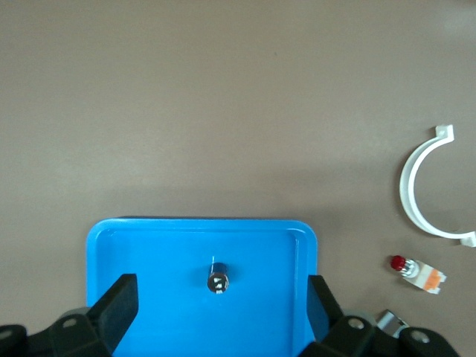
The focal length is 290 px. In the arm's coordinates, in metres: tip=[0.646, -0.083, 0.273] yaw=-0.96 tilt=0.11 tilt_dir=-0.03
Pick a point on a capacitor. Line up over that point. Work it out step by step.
Capacitor: pixel (217, 280)
Going straight down, the gripper lands at: (222, 225)
Gap right in the picture ≈ -0.007 m
Gap up in the picture ≈ -0.073 m
Picture right, in the arm's axes = (cos(yaw), sin(yaw)) = (cos(-0.96), sin(-0.96)) = (0.574, -0.819)
Picture up, in the arm's axes = (-sin(yaw), cos(yaw)) = (0.819, 0.574)
Move = gap right * picture right + gap up * picture up = -0.007 * (0.574, -0.819) + (-0.073) * (0.819, 0.574) = (-0.064, -0.036) m
New position = tip + move = (0.646, -0.083) + (-0.064, -0.036) = (0.582, -0.119) m
Distance to move = sqrt((-0.064)^2 + (-0.036)^2) = 0.073 m
Already lined up (within 0.02 m)? 0.073 >= 0.02, so no
